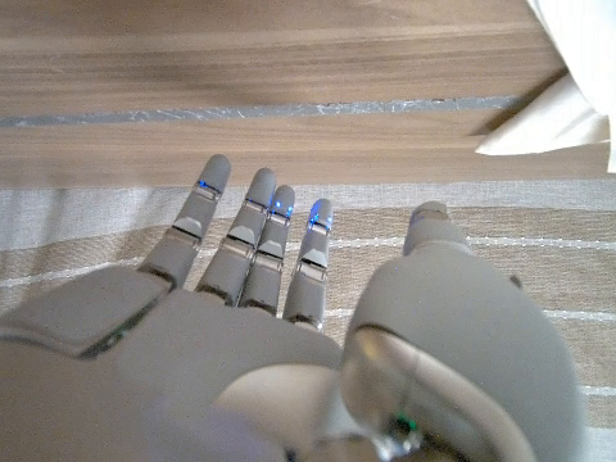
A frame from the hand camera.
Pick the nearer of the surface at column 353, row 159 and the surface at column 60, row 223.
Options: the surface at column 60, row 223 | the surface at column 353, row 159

the surface at column 353, row 159

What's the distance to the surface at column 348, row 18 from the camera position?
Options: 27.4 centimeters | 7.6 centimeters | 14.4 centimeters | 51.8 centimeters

14.4 centimeters

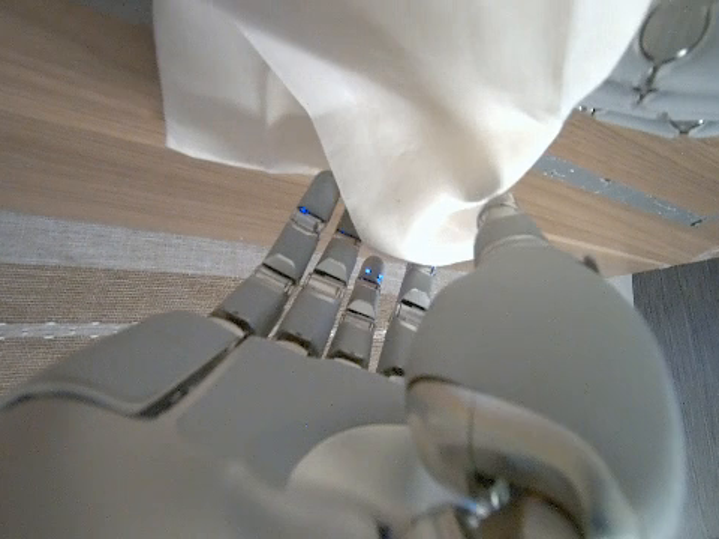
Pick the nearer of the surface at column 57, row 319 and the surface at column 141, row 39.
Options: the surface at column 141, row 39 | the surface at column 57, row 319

the surface at column 141, row 39

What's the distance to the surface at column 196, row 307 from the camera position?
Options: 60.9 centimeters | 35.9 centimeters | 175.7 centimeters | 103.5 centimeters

35.9 centimeters

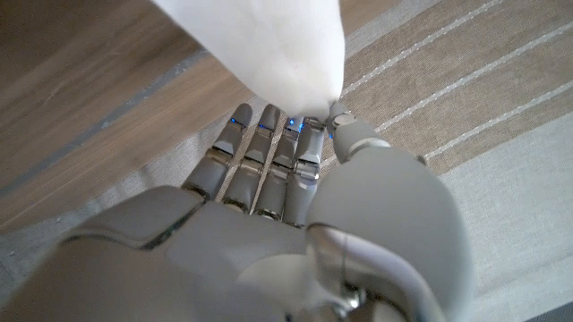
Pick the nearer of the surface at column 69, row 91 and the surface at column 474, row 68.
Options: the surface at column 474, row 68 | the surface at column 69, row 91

the surface at column 69, row 91

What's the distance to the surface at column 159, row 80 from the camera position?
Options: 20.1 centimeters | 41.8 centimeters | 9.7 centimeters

20.1 centimeters

